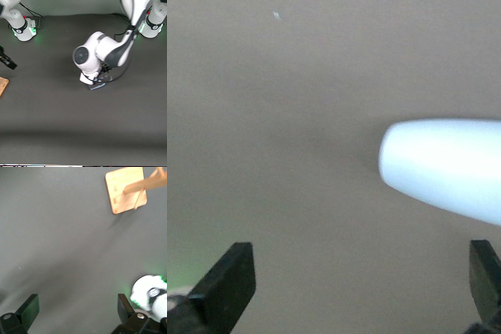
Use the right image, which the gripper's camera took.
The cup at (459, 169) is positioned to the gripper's right.
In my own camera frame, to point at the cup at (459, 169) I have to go up.
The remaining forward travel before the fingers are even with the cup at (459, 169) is 11.4 centimeters.
